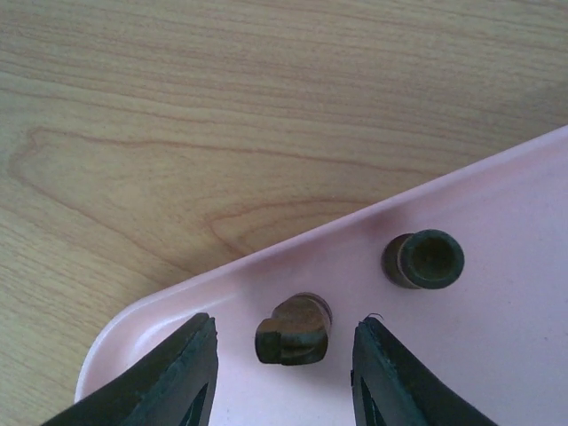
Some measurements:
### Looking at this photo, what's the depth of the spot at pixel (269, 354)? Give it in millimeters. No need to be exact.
75 millimetres

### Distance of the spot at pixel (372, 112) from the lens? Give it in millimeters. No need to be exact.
118 millimetres

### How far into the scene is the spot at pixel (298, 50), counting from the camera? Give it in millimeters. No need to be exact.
127 millimetres

